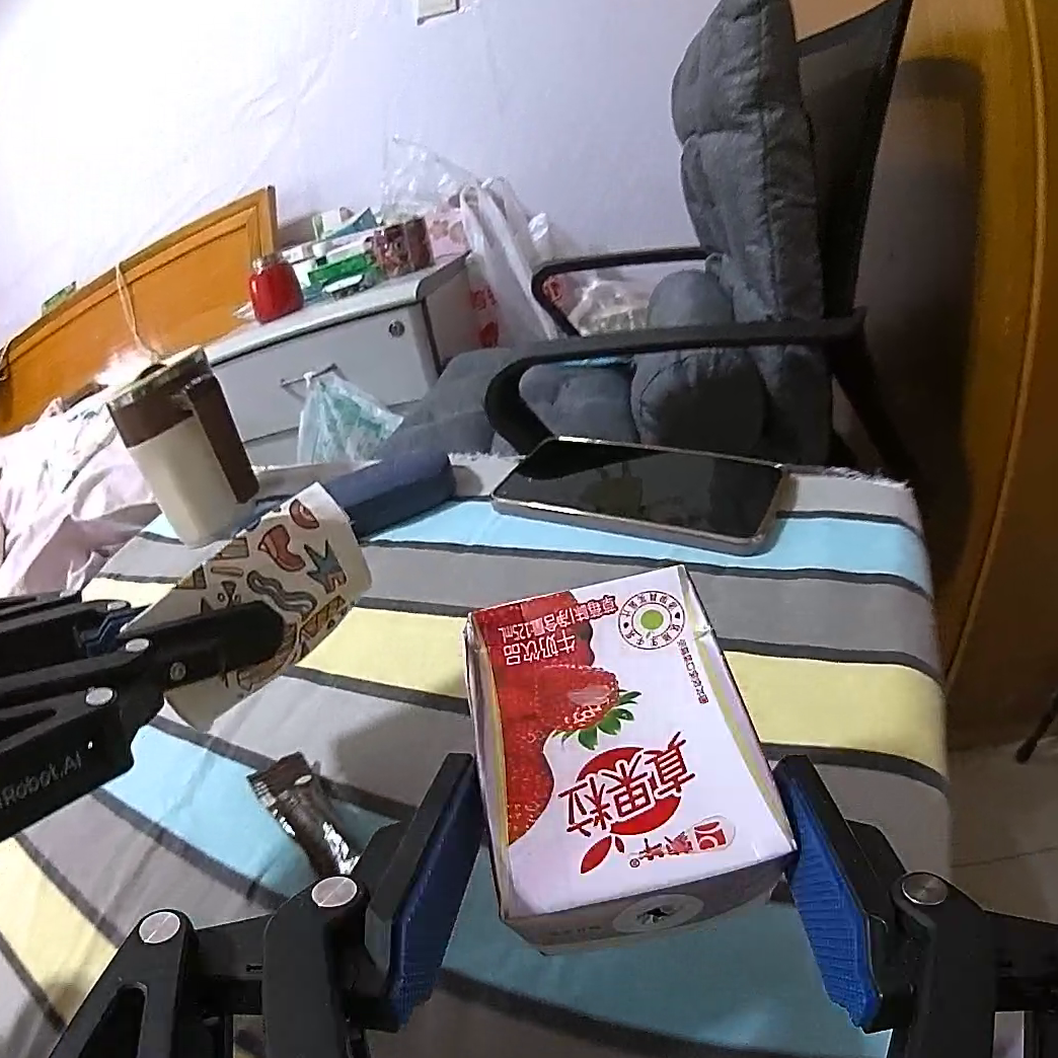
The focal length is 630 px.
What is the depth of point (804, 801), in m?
0.099
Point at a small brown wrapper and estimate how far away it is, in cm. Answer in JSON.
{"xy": [307, 811], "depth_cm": 19.8}
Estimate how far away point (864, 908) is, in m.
0.072
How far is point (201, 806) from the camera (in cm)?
21.1
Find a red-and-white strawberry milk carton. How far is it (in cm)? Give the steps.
Pixel: (626, 755)
Edge pixels: (482, 788), (755, 729)
Size in the image = sqrt((755 - 482)^2 + (788 - 729)^2) = 279 px
Actual size ≈ 5.0 cm
Depth = focal length * actual size / size in the image = 630 * 5.0 / 279 = 11.3 cm
